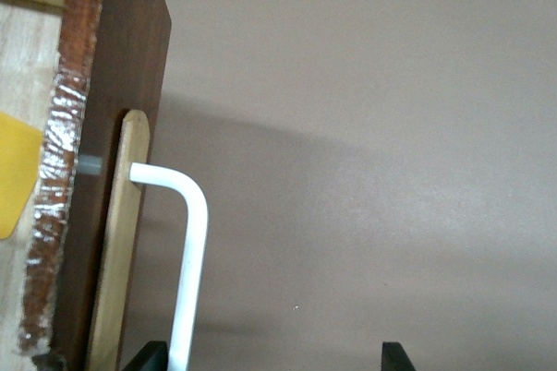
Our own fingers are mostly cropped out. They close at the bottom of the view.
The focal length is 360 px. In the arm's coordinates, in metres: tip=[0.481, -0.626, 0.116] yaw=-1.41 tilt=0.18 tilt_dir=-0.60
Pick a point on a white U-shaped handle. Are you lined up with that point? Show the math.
White U-shaped handle: at (189, 277)
Where the gripper would land: (267, 309)
Gap right in the image ≈ -0.033 m
Gap up in the image ≈ 0.042 m
Image right, in the arm's axes = (cos(yaw), sin(yaw)) = (cos(-1.41), sin(-1.41)) = (0.160, -0.987)
Image up, in the arm's axes = (-sin(yaw), cos(yaw)) = (0.987, 0.160)
Move = gap right × image right + gap up × image up = -0.033 × (0.160, -0.987) + 0.042 × (0.987, 0.160) = (0.036, 0.039) m
New position = tip + move = (0.481, -0.626) + (0.036, 0.039) = (0.517, -0.587) m
Length of the move = √(0.036² + 0.039²) = 0.053 m
Lined up (within 0.02 m)? 0.053 ≥ 0.02, so no
